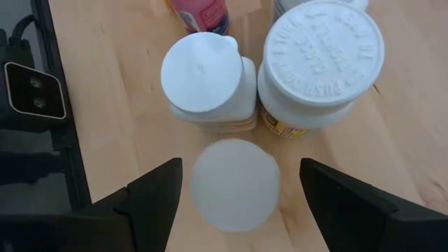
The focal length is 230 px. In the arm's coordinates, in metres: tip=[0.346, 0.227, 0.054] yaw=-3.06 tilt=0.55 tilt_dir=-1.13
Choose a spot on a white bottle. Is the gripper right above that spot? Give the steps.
White bottle: at (207, 75)
Spot straight below the gripper: (255, 165)
Error right in the picture ≈ -0.014 m
Error up in the picture ≈ 0.040 m
Picture right, in the arm's axes = (cos(yaw), sin(yaw)) = (cos(-3.06), sin(-3.06)) = (-0.997, -0.082)
Picture up, in the arm's axes = (-sin(yaw), cos(yaw)) = (0.082, -0.997)
Move = error right × picture right + error up × picture up = -0.014 × (-0.997, -0.082) + 0.040 × (0.082, -0.997) = (0.017, -0.039) m
Target = tip + move = (0.346, 0.227) + (0.017, -0.039) = (0.363, 0.188) m
Length of the move = √(0.017² + (-0.039)²) = 0.043 m
Lined up (within 0.02 m)? 0.043 ≥ 0.02, so no
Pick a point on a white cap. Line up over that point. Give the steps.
White cap: at (324, 45)
Spot straight below the gripper: (255, 165)
Error right in the picture ≈ 0.034 m
Error up in the picture ≈ 0.046 m
Picture right, in the arm's axes = (cos(yaw), sin(yaw)) = (cos(-3.06), sin(-3.06)) = (-0.997, -0.082)
Picture up, in the arm's axes = (-sin(yaw), cos(yaw)) = (0.082, -0.997)
Move = error right × picture right + error up × picture up = 0.034 × (-0.997, -0.082) + 0.046 × (0.082, -0.997) = (-0.030, -0.049) m
Target = tip + move = (0.346, 0.227) + (-0.030, -0.049) = (0.316, 0.178) m
Length of the move = √((-0.030)² + (-0.049)²) = 0.057 m
Lined up before moving (within 0.02 m)? 0.057 ≥ 0.02, so no
